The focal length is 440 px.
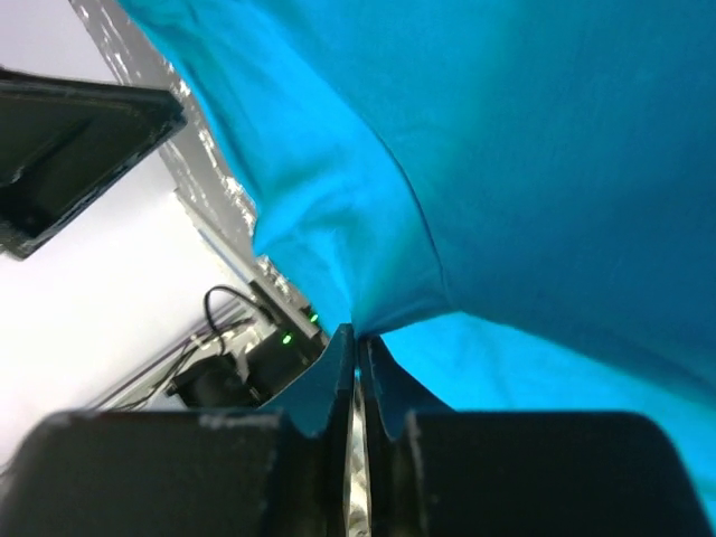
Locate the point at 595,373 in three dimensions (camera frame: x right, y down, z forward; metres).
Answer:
(0.071, 0.031, 0.133)

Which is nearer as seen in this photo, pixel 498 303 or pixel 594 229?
pixel 594 229

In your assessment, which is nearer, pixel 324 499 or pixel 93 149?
pixel 324 499

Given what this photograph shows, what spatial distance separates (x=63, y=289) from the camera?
0.623 m

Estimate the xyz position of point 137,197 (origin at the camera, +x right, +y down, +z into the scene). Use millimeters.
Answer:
(-318, -107, 614)

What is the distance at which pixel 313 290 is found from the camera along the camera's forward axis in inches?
12.74

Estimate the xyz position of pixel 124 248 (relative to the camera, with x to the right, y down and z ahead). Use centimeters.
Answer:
(-35.6, -3.7, 65.2)

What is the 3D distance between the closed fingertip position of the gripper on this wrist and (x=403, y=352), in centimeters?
10.9

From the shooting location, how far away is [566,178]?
9.3cm

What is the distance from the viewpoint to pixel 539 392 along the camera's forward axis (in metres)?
0.164

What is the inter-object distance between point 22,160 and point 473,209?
0.570 feet

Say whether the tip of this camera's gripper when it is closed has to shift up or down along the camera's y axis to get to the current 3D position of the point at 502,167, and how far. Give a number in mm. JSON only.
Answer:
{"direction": "up", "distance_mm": 44}

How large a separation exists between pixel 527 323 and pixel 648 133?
2.78 inches

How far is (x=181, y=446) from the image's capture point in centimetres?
3.2

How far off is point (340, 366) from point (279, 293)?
39.5 cm

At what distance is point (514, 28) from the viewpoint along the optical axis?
3.15 inches

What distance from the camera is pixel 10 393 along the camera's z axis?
0.663 meters

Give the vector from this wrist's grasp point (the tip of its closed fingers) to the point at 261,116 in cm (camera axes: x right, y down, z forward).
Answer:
(-4.4, -9.1, 5.0)

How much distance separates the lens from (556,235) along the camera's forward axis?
4.10 inches

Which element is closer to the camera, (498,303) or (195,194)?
(498,303)

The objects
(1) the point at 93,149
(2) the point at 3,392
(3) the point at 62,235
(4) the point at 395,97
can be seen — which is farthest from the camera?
(2) the point at 3,392

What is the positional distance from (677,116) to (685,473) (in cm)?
6.1

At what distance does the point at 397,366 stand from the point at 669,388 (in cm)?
7.2

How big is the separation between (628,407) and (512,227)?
66 mm

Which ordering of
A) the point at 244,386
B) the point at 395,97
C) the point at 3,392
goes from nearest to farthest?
the point at 395,97 → the point at 244,386 → the point at 3,392

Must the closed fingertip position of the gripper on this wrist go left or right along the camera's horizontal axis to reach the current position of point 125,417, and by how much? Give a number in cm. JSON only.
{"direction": "left", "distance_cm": 1.7}

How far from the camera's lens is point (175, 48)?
0.740 ft
